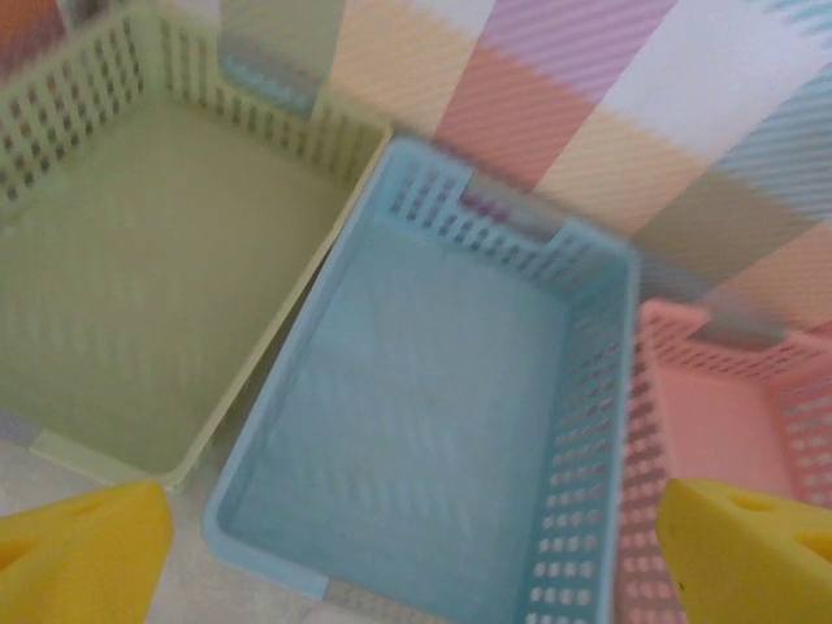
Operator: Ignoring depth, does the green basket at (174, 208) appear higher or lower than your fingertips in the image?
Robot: higher
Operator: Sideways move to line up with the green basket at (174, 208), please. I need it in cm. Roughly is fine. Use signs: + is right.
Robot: -18
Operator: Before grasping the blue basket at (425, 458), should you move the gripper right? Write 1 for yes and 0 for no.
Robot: 1
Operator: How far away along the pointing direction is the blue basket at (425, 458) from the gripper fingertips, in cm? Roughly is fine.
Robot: 21
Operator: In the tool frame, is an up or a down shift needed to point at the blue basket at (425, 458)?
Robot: down
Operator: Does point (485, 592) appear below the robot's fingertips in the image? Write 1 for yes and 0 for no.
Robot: 1
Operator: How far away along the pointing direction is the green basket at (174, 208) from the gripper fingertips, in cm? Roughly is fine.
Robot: 31
